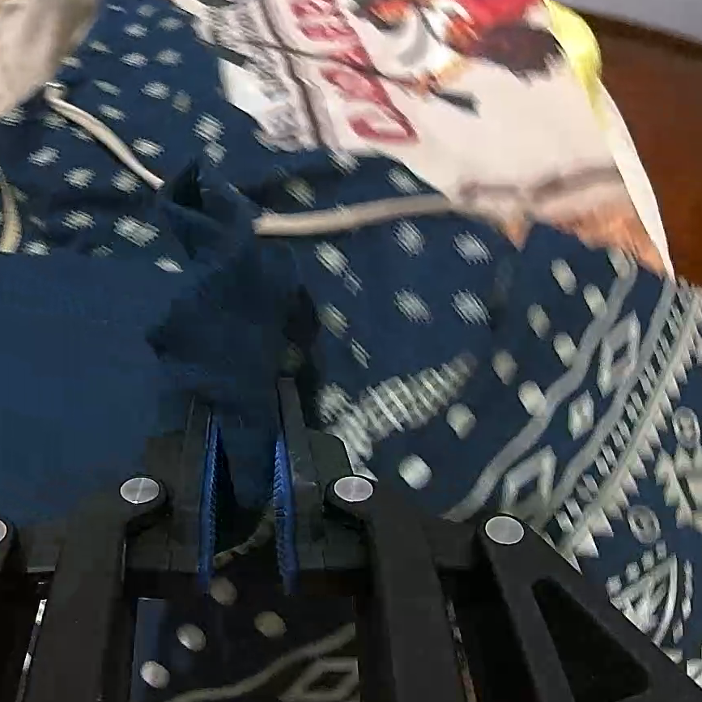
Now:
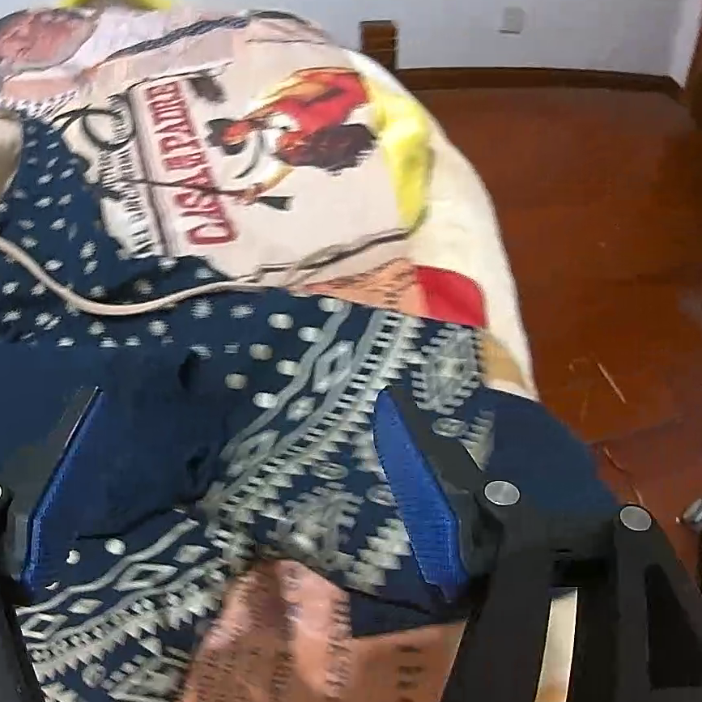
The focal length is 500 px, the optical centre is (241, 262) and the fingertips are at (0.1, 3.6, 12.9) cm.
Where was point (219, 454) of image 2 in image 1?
[472, 488]
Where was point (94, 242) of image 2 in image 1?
[216, 117]
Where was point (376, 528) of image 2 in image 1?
out of view
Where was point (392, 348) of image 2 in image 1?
[682, 335]
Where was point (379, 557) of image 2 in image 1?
out of view
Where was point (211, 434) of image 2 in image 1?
[447, 449]
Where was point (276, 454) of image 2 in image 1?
[564, 494]
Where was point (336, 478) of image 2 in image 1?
[654, 537]
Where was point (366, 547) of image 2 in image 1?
out of view
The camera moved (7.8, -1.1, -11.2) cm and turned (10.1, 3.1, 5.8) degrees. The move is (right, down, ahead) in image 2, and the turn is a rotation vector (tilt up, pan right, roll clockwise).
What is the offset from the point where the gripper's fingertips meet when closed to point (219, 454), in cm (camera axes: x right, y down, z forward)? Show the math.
In image 1: (472, 488)
Lens distortion: too large to triangulate
Depth by eye ~ 22.3 cm
Right of the camera ~ -1.0 cm
Down from the camera ~ 9.0 cm
Offset = (right, down, depth) - fingertips = (-1.0, 9.0, 22.3) - (0.1, 3.6, 12.9) = (-1.1, 5.4, 9.4) cm
Between the fingers? no
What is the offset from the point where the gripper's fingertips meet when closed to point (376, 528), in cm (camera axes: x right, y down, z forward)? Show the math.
In image 1: out of view, so can't triangulate
Depth by eye ~ 16.5 cm
Right of the camera ~ 5.1 cm
Down from the camera ~ 10.1 cm
Offset = (right, down, depth) - fingertips = (5.1, 10.1, 16.5) - (0.1, 3.6, 12.9) = (5.0, 6.5, 3.6) cm
Between the fingers? no
